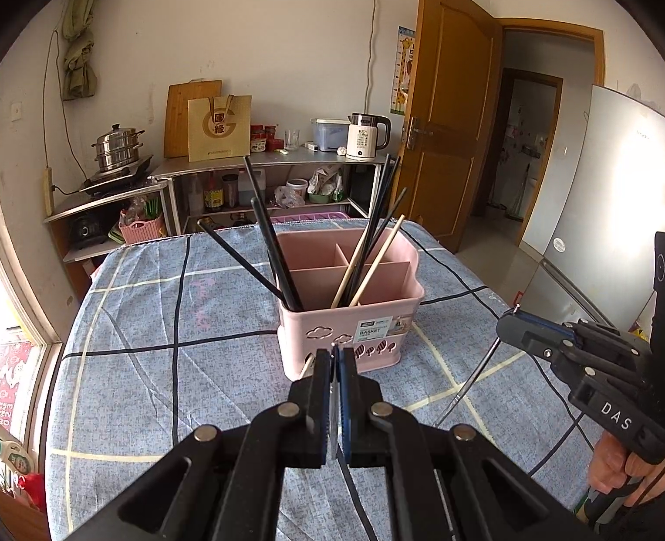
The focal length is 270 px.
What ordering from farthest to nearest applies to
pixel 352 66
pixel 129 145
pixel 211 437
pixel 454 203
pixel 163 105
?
pixel 454 203 → pixel 352 66 → pixel 163 105 → pixel 129 145 → pixel 211 437

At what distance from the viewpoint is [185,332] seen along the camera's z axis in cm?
31.7

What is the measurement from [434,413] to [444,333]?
0.13 m

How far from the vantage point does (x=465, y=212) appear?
181.0 cm

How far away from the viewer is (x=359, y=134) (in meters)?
1.15

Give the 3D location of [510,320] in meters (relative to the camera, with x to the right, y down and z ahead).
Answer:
(0.107, 0.028, 0.133)

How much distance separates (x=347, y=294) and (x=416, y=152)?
1314 millimetres

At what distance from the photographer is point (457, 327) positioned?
37.2 centimetres

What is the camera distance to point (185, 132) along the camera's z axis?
45.44 inches

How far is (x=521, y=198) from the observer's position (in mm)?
3144

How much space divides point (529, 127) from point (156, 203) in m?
4.17

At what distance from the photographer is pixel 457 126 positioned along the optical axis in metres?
1.31

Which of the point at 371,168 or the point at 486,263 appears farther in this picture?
the point at 486,263

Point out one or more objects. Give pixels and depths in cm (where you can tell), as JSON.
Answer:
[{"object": "steamer pot", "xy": [116, 146]}, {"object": "fridge", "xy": [598, 214]}, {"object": "metal shelf", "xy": [267, 161], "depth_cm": 109.3}, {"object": "kettle", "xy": [365, 135], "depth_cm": 115.1}, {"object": "wooden door", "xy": [450, 131], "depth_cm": 131.7}, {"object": "pink basket", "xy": [349, 318], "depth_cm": 24.7}]

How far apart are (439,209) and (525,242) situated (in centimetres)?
160.6

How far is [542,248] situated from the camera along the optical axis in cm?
218.6

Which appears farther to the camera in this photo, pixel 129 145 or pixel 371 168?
pixel 371 168

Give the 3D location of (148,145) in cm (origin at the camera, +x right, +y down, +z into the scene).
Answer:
(-103.6, -73.0, 113.6)
